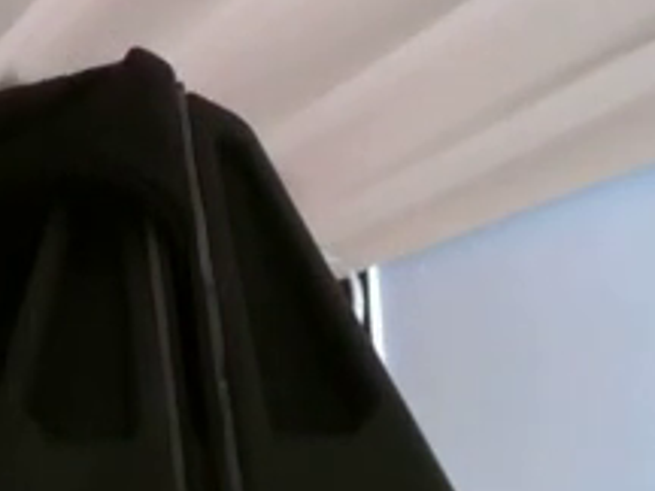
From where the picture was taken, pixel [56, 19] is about 0.9 m away.
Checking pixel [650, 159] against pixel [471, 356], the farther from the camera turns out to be pixel [471, 356].
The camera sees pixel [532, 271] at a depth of 1.4 m.
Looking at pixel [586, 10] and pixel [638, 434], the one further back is pixel [638, 434].
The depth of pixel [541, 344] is 1.4 m.
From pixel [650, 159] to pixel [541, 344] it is 0.3 m.
